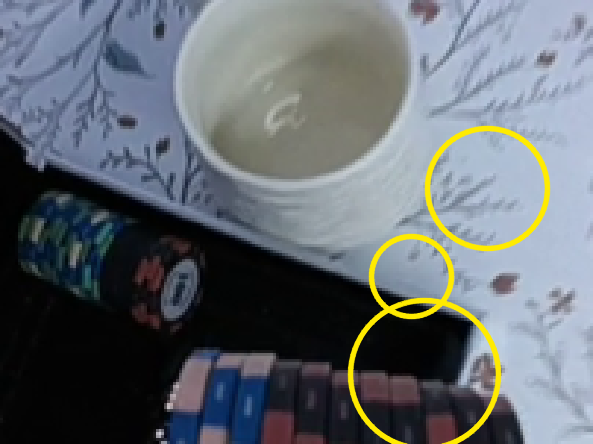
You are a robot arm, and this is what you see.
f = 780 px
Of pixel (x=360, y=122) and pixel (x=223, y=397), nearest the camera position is pixel (x=223, y=397).
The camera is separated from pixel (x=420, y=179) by thirty-two centimetres.
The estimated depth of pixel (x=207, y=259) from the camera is thirty-three centimetres.
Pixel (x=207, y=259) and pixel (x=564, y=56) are nineteen centimetres apart.
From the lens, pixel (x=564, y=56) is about thirty-five centimetres away.
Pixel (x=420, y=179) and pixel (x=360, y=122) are four centimetres apart.
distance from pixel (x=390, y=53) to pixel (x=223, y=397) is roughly twenty-four centimetres
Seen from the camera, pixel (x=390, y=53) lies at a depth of thirty centimetres.
